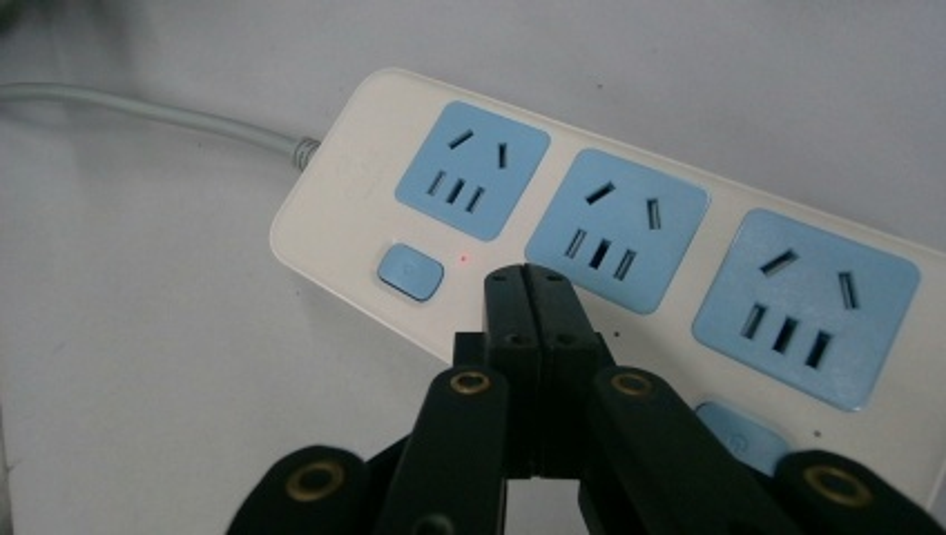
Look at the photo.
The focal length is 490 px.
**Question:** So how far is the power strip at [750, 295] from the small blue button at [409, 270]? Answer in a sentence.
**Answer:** The segment joining the power strip at [750, 295] and the small blue button at [409, 270] has a length of 3.2 inches.

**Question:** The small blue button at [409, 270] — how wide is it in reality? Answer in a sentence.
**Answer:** The estimated width of the small blue button at [409, 270] is 0.4 inches.

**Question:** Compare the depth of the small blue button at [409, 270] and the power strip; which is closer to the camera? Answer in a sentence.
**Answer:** The nearer to the camera, of the small blue button at [409, 270] and the power strip, is the power strip.

